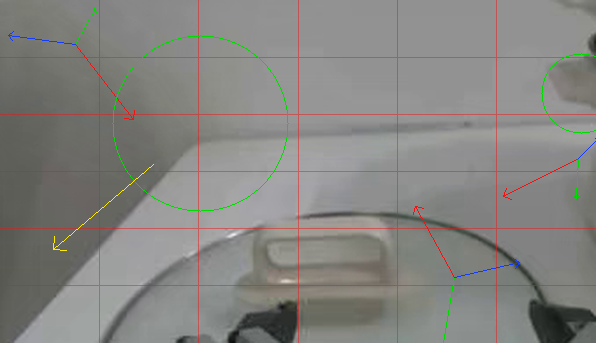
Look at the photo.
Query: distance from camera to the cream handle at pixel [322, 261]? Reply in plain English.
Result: The distance from the camera to the cream handle at pixel [322, 261] is 36.3 centimeters.
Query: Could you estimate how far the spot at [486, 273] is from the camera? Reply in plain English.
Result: The spot at [486, 273] sits 39.6 centimeters from the camera.
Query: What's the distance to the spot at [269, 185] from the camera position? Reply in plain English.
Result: The z-distance from the camera to the spot at [269, 185] is 60.0 centimeters.
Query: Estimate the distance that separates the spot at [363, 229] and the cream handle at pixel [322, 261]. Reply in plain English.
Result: The 3D distance between the spot at [363, 229] and the cream handle at pixel [322, 261] comes to 3.6 centimeters.
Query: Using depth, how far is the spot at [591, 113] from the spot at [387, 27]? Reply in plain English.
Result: A string stretched from the spot at [591, 113] to the spot at [387, 27] would measure 26.7 centimeters.
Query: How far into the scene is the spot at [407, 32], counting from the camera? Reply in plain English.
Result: Along the camera's viewing axis, the spot at [407, 32] is 66.1 centimeters out.
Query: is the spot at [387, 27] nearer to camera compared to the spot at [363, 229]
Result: Nope.
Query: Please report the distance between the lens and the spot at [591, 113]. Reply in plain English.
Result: The picture puts the spot at [591, 113] at a depth of 65.4 centimeters.
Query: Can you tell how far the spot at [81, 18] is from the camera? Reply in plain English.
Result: From the lens, the spot at [81, 18] is about 71.9 centimeters away.
